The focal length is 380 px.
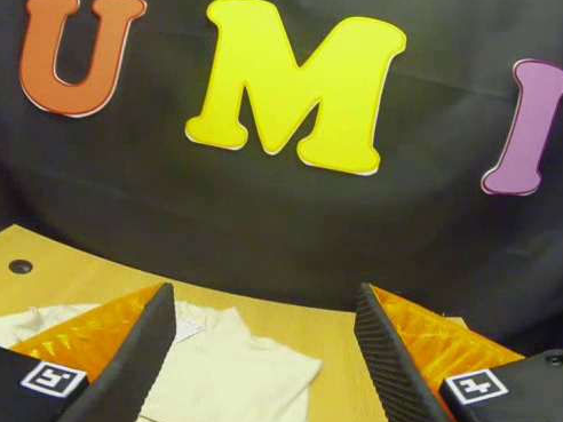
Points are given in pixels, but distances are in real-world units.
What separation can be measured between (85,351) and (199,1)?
0.693 m

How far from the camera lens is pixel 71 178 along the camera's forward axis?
716 millimetres

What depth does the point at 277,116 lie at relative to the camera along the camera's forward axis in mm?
643

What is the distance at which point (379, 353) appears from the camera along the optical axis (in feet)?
0.400

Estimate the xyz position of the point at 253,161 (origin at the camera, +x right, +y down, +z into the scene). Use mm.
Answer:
(-53, -104, 682)

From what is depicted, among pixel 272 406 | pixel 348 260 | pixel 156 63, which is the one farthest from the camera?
pixel 348 260

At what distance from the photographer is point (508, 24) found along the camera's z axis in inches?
21.52

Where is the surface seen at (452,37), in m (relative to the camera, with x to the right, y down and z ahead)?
(0.335, -0.358, 0.568)

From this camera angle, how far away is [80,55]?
60.3cm

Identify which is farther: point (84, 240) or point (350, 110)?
point (84, 240)

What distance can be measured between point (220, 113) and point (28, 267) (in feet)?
1.902

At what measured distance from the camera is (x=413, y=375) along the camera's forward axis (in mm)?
92

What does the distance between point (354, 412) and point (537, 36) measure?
2.893 ft

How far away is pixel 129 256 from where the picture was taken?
0.788 meters

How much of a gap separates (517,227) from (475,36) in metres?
0.475

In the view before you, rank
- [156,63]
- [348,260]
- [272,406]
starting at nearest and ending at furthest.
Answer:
[272,406], [156,63], [348,260]

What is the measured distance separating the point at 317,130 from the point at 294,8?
0.265 meters

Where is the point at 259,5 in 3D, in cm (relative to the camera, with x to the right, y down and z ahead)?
(-4.0, -42.3, 56.8)

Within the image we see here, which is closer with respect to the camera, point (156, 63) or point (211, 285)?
point (156, 63)

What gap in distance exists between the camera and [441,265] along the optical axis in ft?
2.476

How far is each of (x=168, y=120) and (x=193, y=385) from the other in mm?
543

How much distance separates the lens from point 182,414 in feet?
1.484

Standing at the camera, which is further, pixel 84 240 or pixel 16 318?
pixel 84 240
